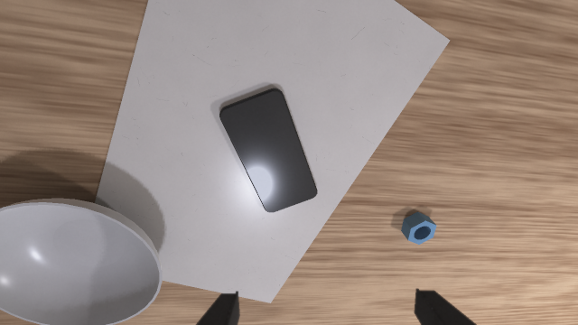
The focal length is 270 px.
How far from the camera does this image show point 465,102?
0.322 metres

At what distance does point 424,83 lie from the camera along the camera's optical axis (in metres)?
0.304

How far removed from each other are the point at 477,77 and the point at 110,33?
0.380m

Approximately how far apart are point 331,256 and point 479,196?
0.231 m

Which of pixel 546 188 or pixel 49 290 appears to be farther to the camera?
pixel 546 188

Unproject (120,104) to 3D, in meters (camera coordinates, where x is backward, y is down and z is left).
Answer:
(-0.271, -0.058, 0.168)

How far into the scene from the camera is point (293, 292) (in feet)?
1.428

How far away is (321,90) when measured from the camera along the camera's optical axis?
0.291 meters

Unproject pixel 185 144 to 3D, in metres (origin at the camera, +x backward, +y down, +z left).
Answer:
(-0.298, -0.019, 0.114)

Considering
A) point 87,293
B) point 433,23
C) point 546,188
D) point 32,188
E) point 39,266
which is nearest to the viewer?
point 433,23

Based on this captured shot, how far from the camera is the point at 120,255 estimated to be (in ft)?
1.147

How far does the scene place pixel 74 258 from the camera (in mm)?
343

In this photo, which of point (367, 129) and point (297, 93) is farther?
point (367, 129)

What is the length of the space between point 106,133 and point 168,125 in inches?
2.50

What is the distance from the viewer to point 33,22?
23.1 cm

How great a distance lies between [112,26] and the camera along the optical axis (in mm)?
240

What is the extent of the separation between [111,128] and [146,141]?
0.035 metres
